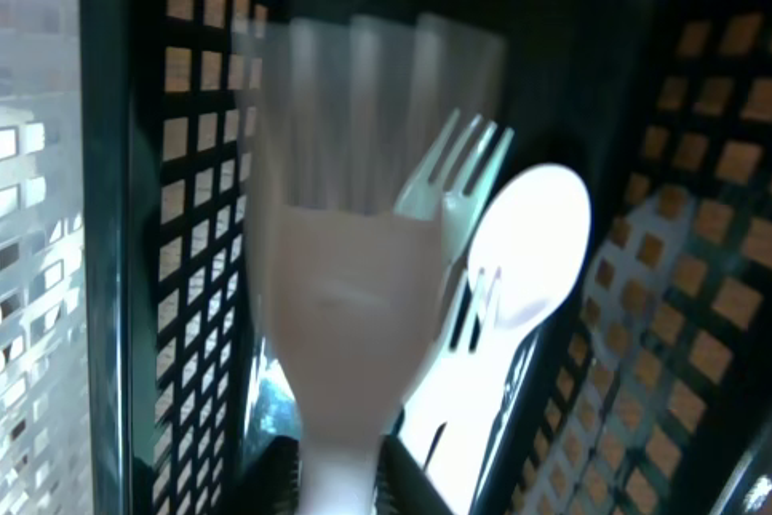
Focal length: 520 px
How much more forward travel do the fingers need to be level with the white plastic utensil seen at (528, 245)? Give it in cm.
Approximately 7.8 centimeters.
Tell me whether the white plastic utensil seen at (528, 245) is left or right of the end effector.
Confirmed: right.
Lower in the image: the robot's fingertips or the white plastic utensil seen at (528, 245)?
The robot's fingertips are lower in the image.
